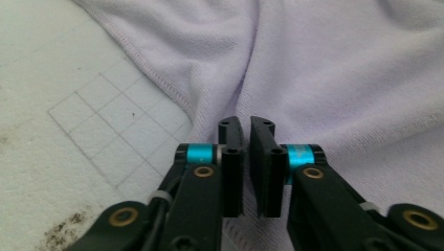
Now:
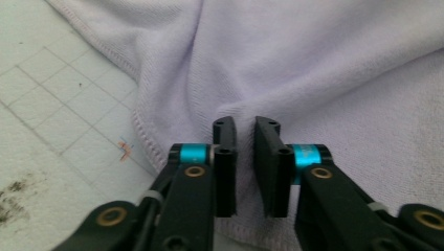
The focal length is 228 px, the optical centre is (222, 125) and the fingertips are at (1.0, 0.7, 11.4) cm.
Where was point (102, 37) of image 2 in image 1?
[155, 66]
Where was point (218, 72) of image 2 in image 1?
[267, 107]
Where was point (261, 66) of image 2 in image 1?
[311, 104]
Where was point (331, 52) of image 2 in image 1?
[387, 95]
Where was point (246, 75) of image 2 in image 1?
[296, 113]
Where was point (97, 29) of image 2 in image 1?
[151, 58]
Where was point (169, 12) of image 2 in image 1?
[222, 44]
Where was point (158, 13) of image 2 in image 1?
[211, 44]
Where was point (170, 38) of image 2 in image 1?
[222, 70]
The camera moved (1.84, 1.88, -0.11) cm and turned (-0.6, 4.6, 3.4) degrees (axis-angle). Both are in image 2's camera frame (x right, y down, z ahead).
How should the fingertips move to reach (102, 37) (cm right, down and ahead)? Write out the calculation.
Match in image 1: (155, 66)
Lens distortion: small
With the camera's turn undone = (155, 66) rotated by (0.6, -4.6, -3.4) degrees = (131, 67)
Disparity in y = 67 - 37 = 30 px
Pixels from centre = 67 - 125 = -58 px
Depth = (focal length · move down - pixels from centre · move ahead) / disparity = (228 · 1.88 - (-58) · (-0.11)) / 30 = (428.64 - 6.38) / 30 = 422.26 / 30 = 14.1 cm
Right of the camera = (x - centre x) · depth / focal length = (102 - 222) · 14.1 / 228 = -7.4 cm
Down from the camera = (y - centre y) · depth / focal length = (37 - 125) · 14.1 / 228 = -5.4 cm
Offset = (right, down, depth) - fingertips = (-7.4, -5.4, 14.1) - (1.0, 0.7, 11.4) = (-8.4, -6.1, 2.7) cm
Would closing now pinch that exact spot? no
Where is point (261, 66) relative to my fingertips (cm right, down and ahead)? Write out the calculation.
Match in image 1: (311, 104)
Lens distortion: small
With the camera's turn undone = (311, 104) rotated by (0.6, -4.6, -3.4) degrees = (289, 98)
Disparity in y = 98 - 66 = 32 px
Pixels from centre = 98 - 125 = -27 px
Depth = (focal length · move down - pixels from centre · move ahead) / disparity = (228 · 1.88 - (-27) · (-0.11)) / 32 = (428.64 - 2.97) / 32 = 425.67 / 32 = 13.3 cm
Right of the camera = (x - centre x) · depth / focal length = (261 - 222) · 13.3 / 228 = 2.3 cm
Down from the camera = (y - centre y) · depth / focal length = (66 - 125) · 13.3 / 228 = -3.4 cm
Offset = (right, down, depth) - fingertips = (2.3, -3.4, 13.3) - (1.0, 0.7, 11.4) = (1.3, -4.1, 1.9) cm
Would closing now pinch that exact spot? no
